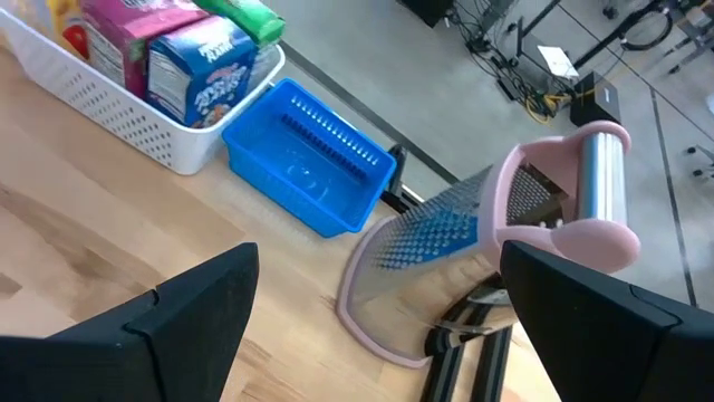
Query: Which is nearer to the camera, would you say: the surface at (x=452, y=151) or the surface at (x=599, y=365)?
Result: the surface at (x=599, y=365)
Query: Estimate how far from the lens the surface at (x=209, y=324) is. I need it in cm.
Result: 7.6 cm
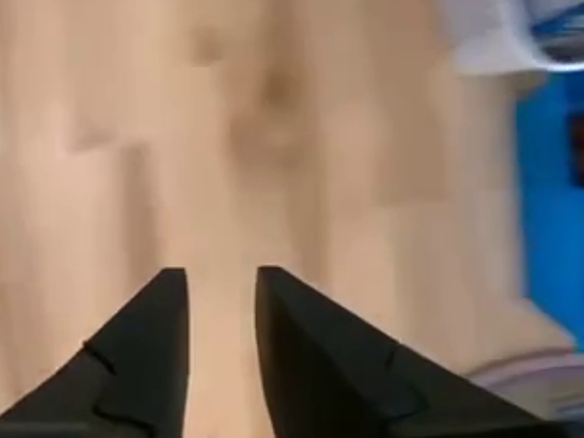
Query: Which is nearer to the camera, would you say: the surface at (x=377, y=365) or the surface at (x=183, y=239)?
Result: the surface at (x=377, y=365)
Query: Estimate how far from the lens the surface at (x=558, y=196) is. I need it in cm.
Result: 36.8 cm
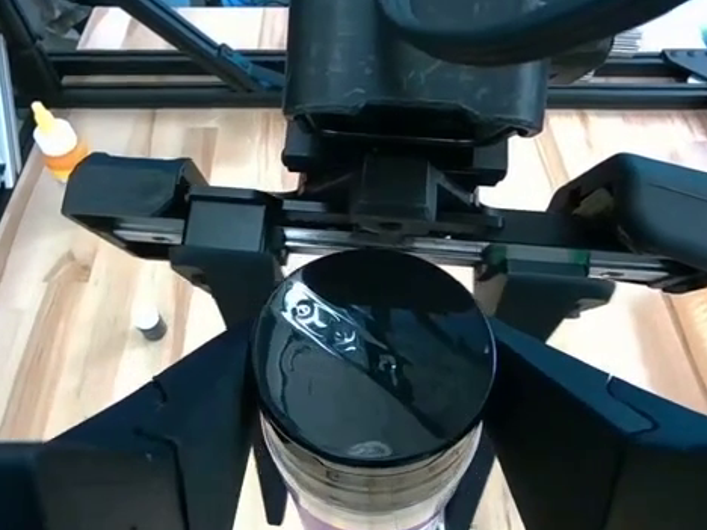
Query: Which is nearer to the camera, would you say: the surface at (x=541, y=409) or the surface at (x=673, y=258)?
Result: the surface at (x=541, y=409)
Query: Estimate how far from the lens the surface at (x=389, y=476) is. I need it in cm.
Result: 8.0 cm
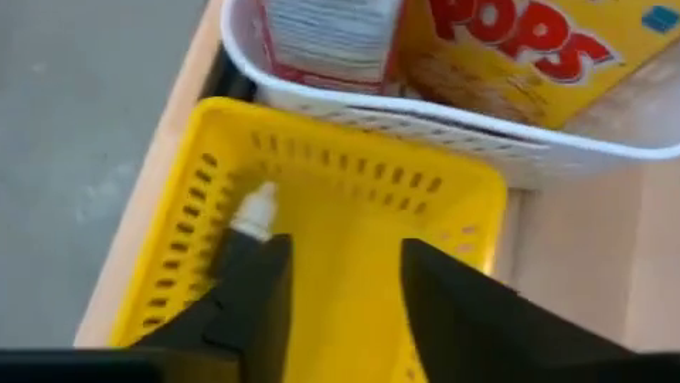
Query: Which is nearer to the camera, would you say: the surface at (x=58, y=146) or the surface at (x=312, y=48)?
Result: the surface at (x=312, y=48)
Query: Estimate how far from the lens the surface at (x=388, y=56) is. I need it in cm.
Result: 14.0 cm
